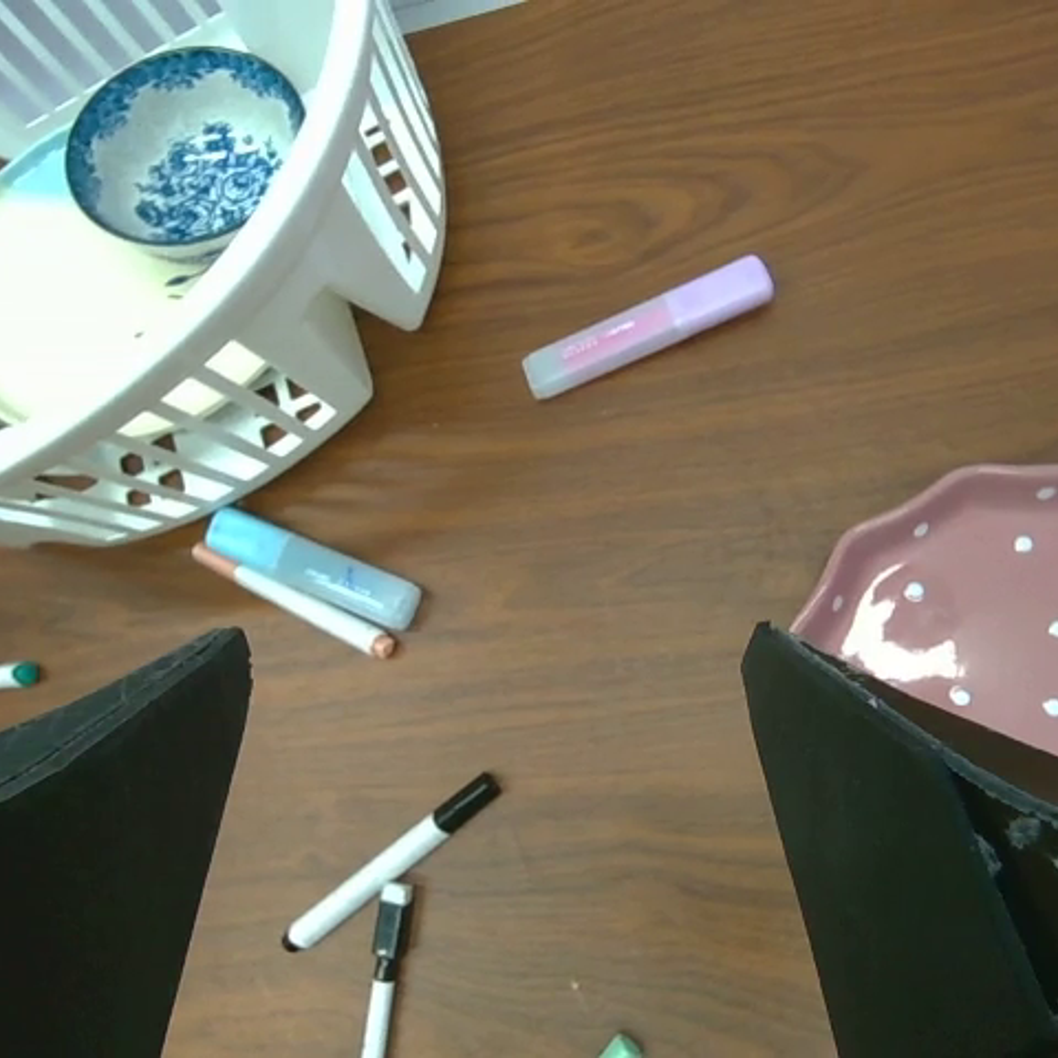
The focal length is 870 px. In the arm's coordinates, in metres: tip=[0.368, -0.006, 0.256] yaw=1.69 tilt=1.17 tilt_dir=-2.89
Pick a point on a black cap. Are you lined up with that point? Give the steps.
Black cap: at (468, 801)
Spot straight below the gripper: (667, 730)
Error right in the picture ≈ -0.087 m
Error up in the picture ≈ -0.029 m
Picture right, in the arm's axes = (cos(yaw), sin(yaw)) = (cos(1.69), sin(1.69)) = (-0.119, 0.993)
Picture up, in the arm's axes = (-sin(yaw), cos(yaw)) = (-0.993, -0.119)
Move = error right × picture right + error up × picture up = -0.087 × (-0.119, 0.993) + (-0.029) × (-0.993, -0.119) = (0.039, -0.083) m
New position = tip + move = (0.368, -0.006) + (0.039, -0.083) = (0.407, -0.089) m
Distance to move = √(0.039² + (-0.083)²) = 0.092 m
Lined up (within 0.02 m)? 0.092 ≥ 0.02, so no
